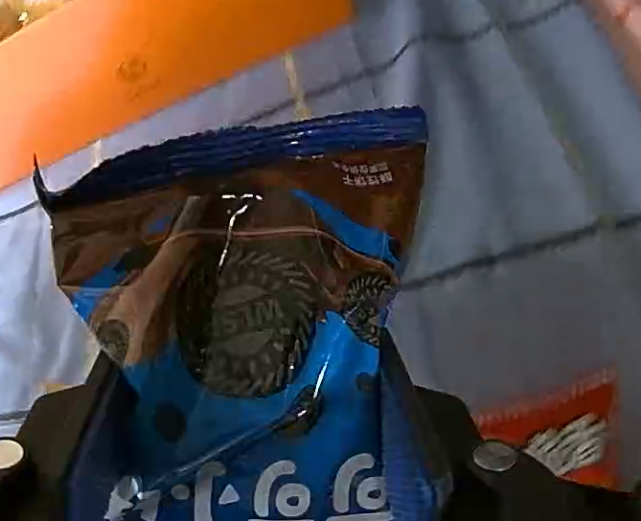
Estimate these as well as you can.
Is the pale blue checked tablecloth at pixel (517,134) less than 20 centimetres from the camera?
=> No.
What's the camera depth reading for the blue foil cookie packet at pixel (249,356)?
=> Around 10.5 centimetres.
Check whether point (549,503) lies at a greater depth than point (166,402).
=> No.
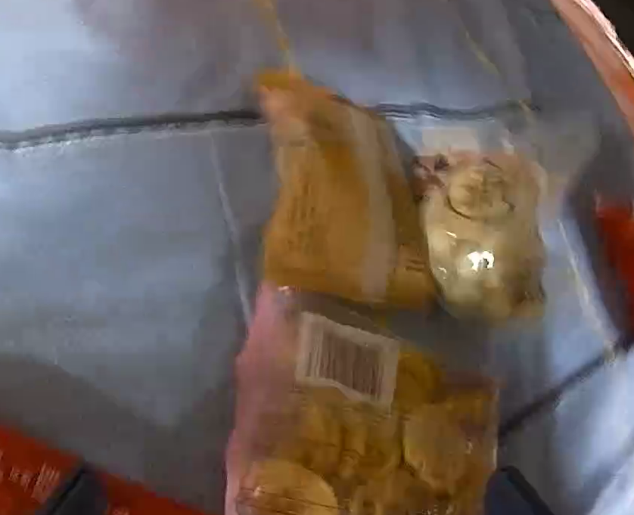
Is point (117,443) less than 20 centimetres from the camera?
=> Yes.
What's the camera depth reading for point (155,153)?
=> Around 15.3 centimetres.
Check whether point (200,215) lies at a greater depth than point (47,221).
=> Yes.
